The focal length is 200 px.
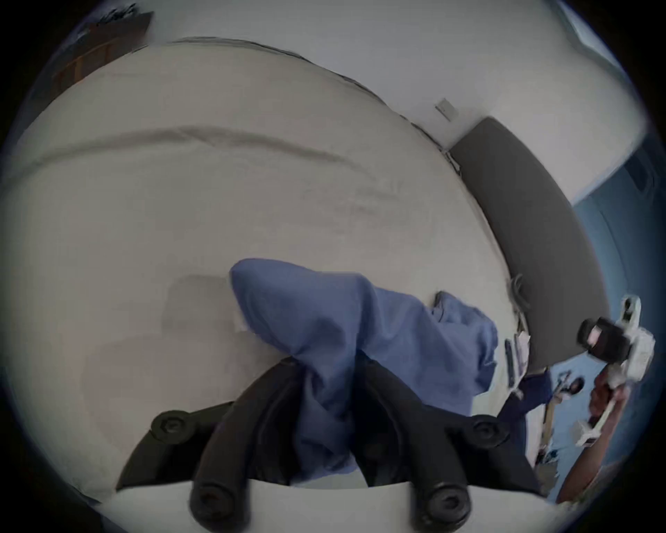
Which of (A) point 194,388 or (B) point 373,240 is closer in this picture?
(A) point 194,388

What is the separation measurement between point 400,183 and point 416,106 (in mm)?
1105

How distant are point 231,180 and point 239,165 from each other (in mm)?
26

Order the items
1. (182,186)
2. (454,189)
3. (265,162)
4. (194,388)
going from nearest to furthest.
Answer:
1. (194,388)
2. (182,186)
3. (265,162)
4. (454,189)

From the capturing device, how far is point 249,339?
0.116 meters

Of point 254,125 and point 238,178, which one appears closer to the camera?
point 238,178

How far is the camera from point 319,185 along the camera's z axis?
0.217 m

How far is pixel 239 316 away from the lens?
11.8cm

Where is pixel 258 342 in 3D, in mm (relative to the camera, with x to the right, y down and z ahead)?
(-49, 50, 118)

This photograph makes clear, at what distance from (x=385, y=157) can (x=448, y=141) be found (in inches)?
48.83

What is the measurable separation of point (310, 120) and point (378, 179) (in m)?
0.165

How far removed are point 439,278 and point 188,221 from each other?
12.74 inches

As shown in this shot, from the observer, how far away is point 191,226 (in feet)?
0.401

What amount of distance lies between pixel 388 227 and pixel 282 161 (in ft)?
0.521

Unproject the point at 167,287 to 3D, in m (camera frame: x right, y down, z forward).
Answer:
(-0.108, 0.013, 0.098)

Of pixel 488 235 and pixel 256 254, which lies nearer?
pixel 256 254

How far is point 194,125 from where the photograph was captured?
0.510 ft

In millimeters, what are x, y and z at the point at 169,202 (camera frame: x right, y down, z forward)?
(-132, -53, 117)

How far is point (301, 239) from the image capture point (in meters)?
0.172

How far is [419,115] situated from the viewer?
0.962 metres

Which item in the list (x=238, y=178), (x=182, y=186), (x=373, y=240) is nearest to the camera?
(x=182, y=186)

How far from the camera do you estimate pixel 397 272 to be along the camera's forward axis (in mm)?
227

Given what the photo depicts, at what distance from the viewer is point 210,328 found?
0.105m
